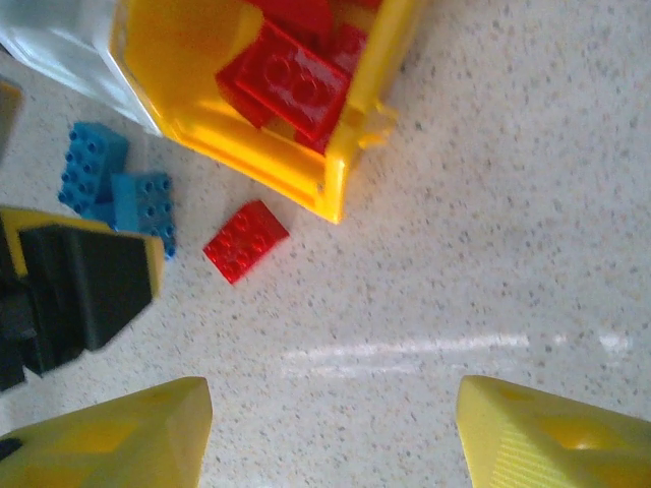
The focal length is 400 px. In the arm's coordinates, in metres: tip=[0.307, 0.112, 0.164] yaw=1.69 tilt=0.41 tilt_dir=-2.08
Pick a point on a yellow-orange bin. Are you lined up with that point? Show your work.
Yellow-orange bin: pixel (170, 45)
Going straight down, the gripper lands at: (417, 252)
Offset right in the picture ≈ -0.115 m
Offset up in the picture ≈ 0.109 m
Picture right, in the arm's axes = (cos(yaw), sin(yaw)) = (cos(1.69), sin(1.69)) = (-0.119, 0.993)
Picture up, in the arm's axes = (-sin(yaw), cos(yaw)) = (-0.993, -0.119)
Move = offset right × picture right + offset up × picture up = -0.115 × (-0.119, 0.993) + 0.109 × (-0.993, -0.119) = (-0.095, -0.127) m
Target = tip + move = (0.307, 0.112) + (-0.095, -0.127) = (0.212, -0.015) m
Length of the move = √((-0.095)² + (-0.127)²) = 0.159 m
Lined up (within 0.02 m)? 0.159 ≥ 0.02, so no
